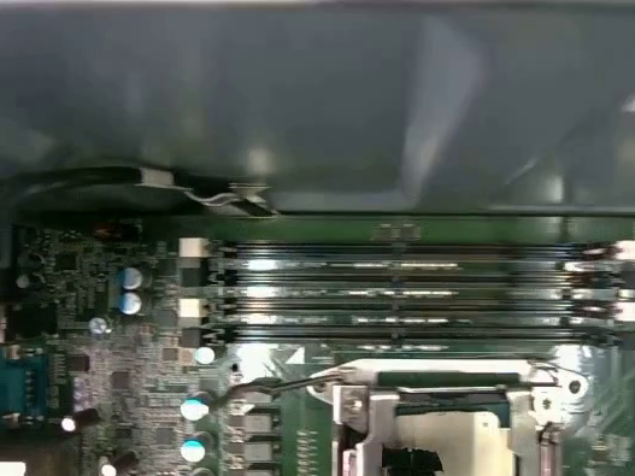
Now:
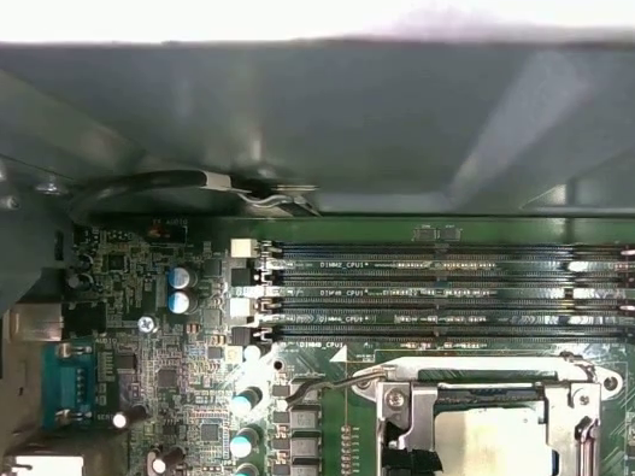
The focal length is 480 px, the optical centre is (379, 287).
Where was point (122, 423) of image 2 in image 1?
[71, 427]
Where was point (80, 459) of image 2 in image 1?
[21, 464]
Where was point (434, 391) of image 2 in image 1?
[394, 394]
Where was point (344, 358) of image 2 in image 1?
[300, 360]
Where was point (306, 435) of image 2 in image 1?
[262, 439]
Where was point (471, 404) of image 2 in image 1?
[431, 407]
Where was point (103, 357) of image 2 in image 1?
[54, 359]
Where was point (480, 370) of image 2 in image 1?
[440, 373]
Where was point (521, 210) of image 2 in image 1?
[481, 208]
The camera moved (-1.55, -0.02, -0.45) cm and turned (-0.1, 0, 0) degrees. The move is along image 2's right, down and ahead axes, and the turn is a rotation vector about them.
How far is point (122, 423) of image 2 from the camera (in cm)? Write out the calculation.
Match in image 1: (71, 427)
Lens distortion: small
Corrected for the turn = (71, 427) rotated by (0.1, 0, 0) degrees = (71, 426)
Disparity in x = 71 − 122 = -51 px
Pixels from centre = 71 − 379 = -308 px
Depth = (focal length × move right − pixels from centre × move ahead) / disparity = (480 × (-1.55) − (-308) × (-0.45)) / (-51) = (-744 − 138.6) / (-51) = -882.6 / (-51) = 17.3 cm
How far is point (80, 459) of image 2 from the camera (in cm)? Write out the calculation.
Match in image 1: (21, 464)
Lens distortion: too large to triangulate
Estimated depth ≈ 15.4 cm
